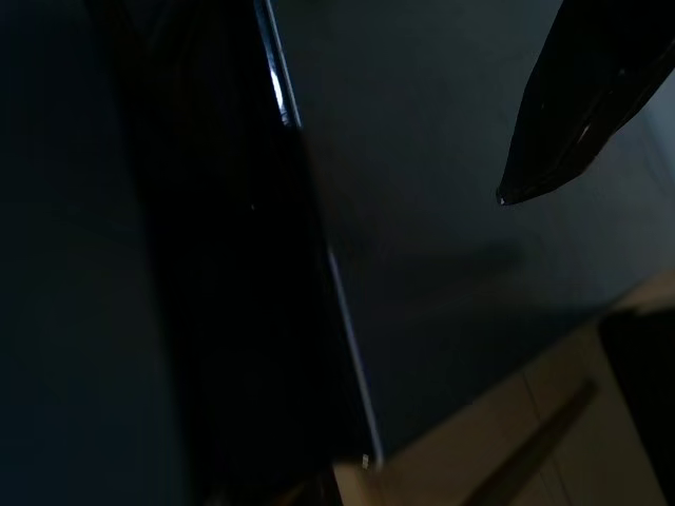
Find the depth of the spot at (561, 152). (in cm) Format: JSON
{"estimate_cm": 8.0}
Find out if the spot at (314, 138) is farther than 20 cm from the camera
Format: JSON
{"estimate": false}
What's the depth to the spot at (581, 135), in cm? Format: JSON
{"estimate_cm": 7.6}
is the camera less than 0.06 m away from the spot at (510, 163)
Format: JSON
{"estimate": false}
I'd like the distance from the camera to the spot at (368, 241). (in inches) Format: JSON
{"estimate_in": 4.7}
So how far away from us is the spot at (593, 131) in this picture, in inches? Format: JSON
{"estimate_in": 2.9}
